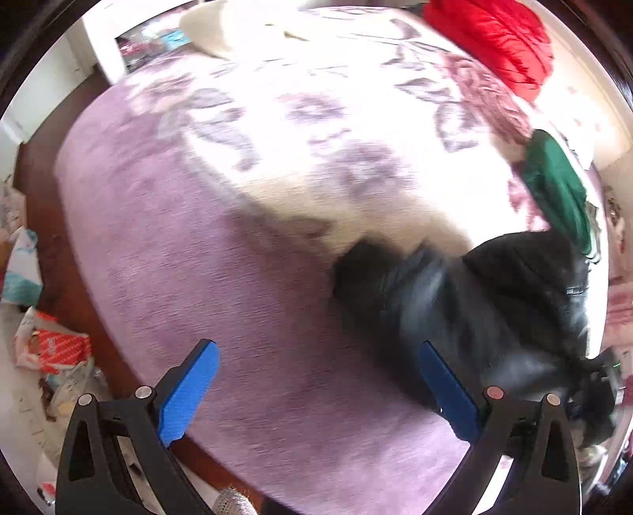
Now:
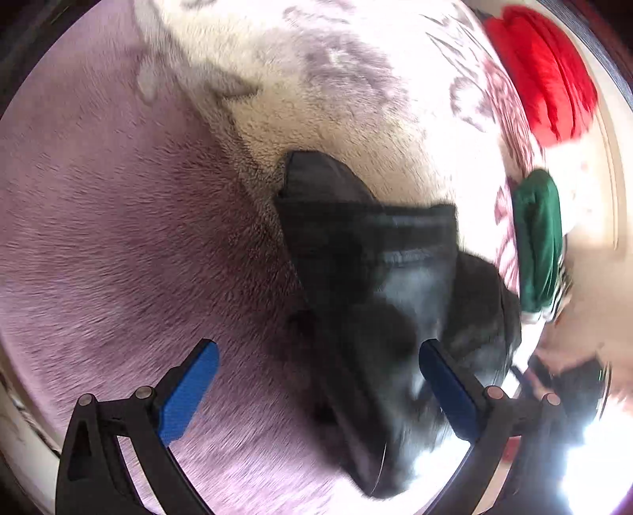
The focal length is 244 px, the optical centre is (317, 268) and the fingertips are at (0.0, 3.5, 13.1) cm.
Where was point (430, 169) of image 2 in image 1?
[445, 213]
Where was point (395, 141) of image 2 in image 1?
[419, 210]
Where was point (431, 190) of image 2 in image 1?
[454, 228]
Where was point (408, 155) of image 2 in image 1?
[432, 213]
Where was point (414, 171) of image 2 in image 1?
[439, 222]
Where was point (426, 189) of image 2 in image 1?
[447, 230]
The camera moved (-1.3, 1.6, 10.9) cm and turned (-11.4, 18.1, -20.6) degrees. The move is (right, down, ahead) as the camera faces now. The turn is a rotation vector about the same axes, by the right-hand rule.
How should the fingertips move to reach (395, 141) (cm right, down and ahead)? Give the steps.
Same point in image 1: (419, 210)
Lens distortion: too large to triangulate
Depth ≈ 20.3 cm
Right of the camera ≈ 7.5 cm
Down from the camera ≈ -12.2 cm
Offset = (right, down, depth) - fingertips = (7.5, -12.2, 20.3) - (0.0, 3.5, 13.1) = (7.5, -15.7, 7.2) cm
Would closing now pinch that exact spot? no
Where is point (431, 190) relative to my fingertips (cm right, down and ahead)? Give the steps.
Same point in image 1: (454, 228)
Lens distortion: too large to triangulate
Depth ≈ 22.6 cm
Right of the camera ≈ 12.0 cm
Down from the camera ≈ -8.1 cm
Offset = (right, down, depth) - fingertips = (12.0, -8.1, 22.6) - (0.0, 3.5, 13.1) = (12.0, -11.6, 9.5) cm
Would closing now pinch that exact spot? no
